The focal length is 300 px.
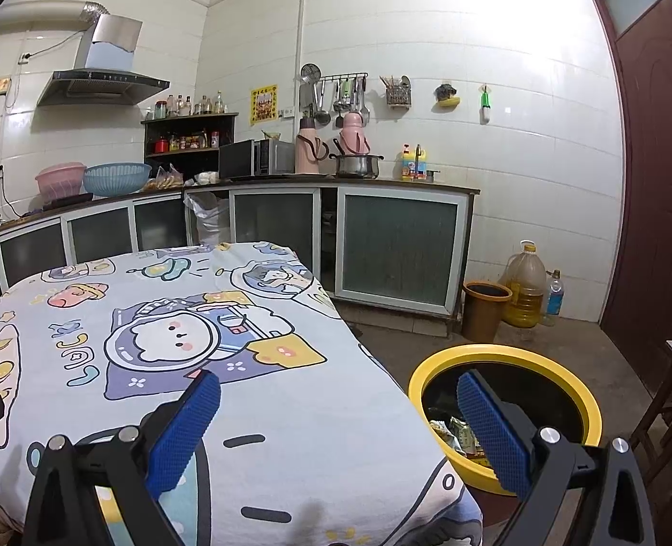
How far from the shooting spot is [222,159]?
184.9 cm

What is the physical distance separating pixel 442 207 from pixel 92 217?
1.788m

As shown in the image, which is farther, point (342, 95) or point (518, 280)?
point (342, 95)

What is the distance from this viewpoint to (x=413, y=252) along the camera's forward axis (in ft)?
4.354

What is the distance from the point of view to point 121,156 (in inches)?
66.92

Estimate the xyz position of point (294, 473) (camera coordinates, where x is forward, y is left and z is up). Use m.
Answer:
(0.164, 0.029, -0.134)

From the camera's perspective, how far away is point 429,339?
1.372 m

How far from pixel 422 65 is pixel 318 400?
6.602ft

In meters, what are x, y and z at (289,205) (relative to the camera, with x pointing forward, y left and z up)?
(1.530, 0.246, 0.358)

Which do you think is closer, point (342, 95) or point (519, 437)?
point (519, 437)

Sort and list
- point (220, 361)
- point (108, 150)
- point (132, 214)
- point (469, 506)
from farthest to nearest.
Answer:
point (108, 150), point (132, 214), point (220, 361), point (469, 506)

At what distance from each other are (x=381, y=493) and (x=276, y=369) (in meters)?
0.160

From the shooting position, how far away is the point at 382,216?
133.7cm

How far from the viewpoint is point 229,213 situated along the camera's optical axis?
1708mm

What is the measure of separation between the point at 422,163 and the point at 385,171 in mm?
264

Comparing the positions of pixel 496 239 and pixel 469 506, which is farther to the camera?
pixel 496 239

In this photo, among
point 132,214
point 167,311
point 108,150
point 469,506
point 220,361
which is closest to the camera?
point 469,506

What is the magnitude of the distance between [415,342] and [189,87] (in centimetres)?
282.5

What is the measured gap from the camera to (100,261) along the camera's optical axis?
659 mm

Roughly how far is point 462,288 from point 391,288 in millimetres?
355

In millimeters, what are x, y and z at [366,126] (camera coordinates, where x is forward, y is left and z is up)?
(1758, -198, 964)

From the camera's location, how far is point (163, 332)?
33.5 centimetres

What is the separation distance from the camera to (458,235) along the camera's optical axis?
1.212 meters
